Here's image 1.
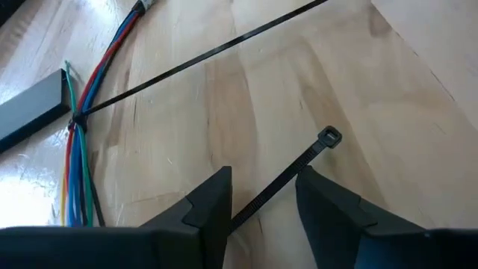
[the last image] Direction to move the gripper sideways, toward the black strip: right.
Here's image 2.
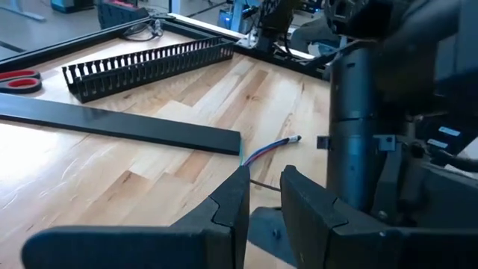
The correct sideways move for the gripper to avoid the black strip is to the right.
